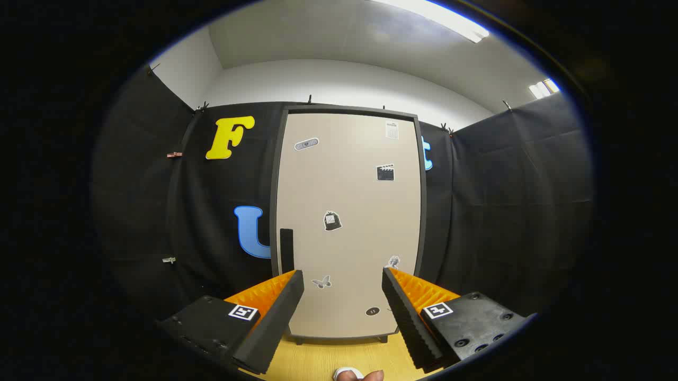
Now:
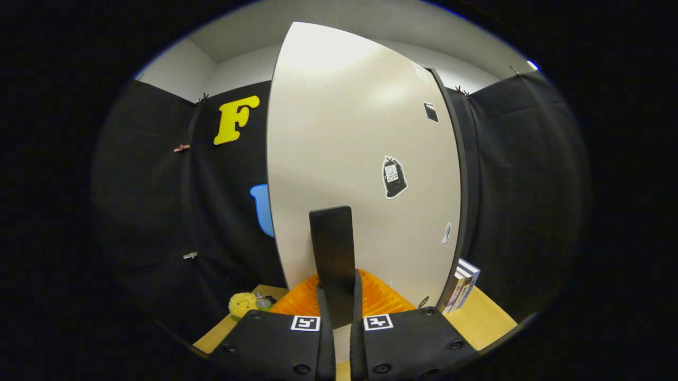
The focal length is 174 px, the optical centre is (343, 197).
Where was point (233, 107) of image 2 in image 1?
[229, 124]
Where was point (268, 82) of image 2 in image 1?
[265, 106]
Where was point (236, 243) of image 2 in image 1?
[214, 254]
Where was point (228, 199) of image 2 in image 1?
[211, 213]
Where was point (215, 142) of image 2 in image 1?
[207, 156]
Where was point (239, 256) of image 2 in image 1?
[215, 266]
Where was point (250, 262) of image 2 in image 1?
[225, 274]
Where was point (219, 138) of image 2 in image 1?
[211, 154]
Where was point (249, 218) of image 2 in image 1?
[229, 235]
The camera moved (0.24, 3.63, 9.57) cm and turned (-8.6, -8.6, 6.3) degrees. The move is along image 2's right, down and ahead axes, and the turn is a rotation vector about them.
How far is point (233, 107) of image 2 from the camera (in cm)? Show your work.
Match in image 1: (229, 124)
Lens distortion: too large to triangulate
Depth: about 66.8 cm
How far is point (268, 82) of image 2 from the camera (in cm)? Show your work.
Match in image 1: (265, 106)
Lens distortion: too large to triangulate
Depth: about 67.9 cm
